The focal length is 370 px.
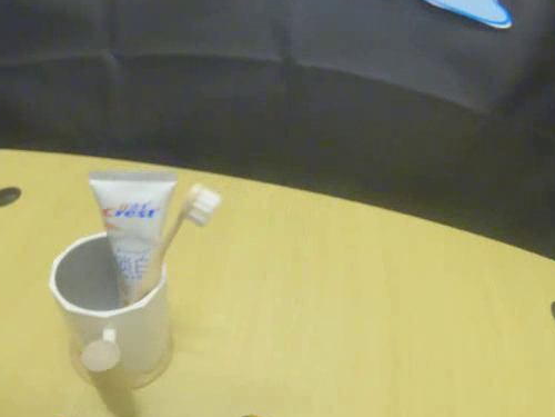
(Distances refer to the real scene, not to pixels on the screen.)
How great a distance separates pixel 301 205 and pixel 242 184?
93 mm

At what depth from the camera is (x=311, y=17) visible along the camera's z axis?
1.616 ft

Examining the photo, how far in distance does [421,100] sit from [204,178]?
0.379m

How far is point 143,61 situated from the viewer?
0.558 meters

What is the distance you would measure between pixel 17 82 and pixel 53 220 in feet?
1.563

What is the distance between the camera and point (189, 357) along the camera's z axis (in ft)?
0.850

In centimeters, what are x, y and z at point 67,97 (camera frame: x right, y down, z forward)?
(-39.3, -27.2, 59.6)

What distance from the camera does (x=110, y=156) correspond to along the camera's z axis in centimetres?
65.8

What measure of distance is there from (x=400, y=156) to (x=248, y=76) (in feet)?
0.939

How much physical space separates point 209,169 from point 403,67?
40.8 cm

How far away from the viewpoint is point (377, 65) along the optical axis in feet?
1.684

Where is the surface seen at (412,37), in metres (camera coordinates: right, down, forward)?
(0.237, -0.305, 0.476)

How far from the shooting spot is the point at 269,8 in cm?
49.4

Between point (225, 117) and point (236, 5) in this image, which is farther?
point (225, 117)

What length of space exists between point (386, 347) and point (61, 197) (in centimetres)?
44.4

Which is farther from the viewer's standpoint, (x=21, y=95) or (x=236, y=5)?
(x=21, y=95)

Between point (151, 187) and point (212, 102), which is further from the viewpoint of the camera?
point (212, 102)

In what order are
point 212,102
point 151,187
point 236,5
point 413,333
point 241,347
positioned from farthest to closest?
point 212,102, point 236,5, point 413,333, point 241,347, point 151,187

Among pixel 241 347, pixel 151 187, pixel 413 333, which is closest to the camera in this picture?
pixel 151 187

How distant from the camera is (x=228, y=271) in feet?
1.169

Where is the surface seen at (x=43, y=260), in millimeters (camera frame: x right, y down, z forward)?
(-242, 57, 311)

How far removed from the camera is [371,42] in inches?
19.57

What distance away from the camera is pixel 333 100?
55.9 centimetres
